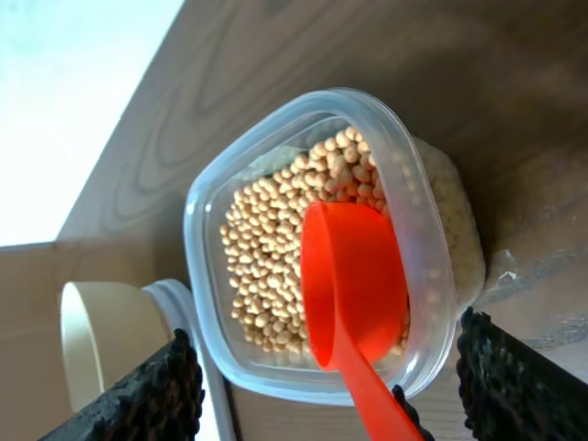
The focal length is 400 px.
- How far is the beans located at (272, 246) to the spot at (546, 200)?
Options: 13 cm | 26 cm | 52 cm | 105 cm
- 13 cm
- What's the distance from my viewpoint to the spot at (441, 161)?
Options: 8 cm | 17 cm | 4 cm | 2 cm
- 17 cm
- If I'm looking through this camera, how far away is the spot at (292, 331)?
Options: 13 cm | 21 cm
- 21 cm
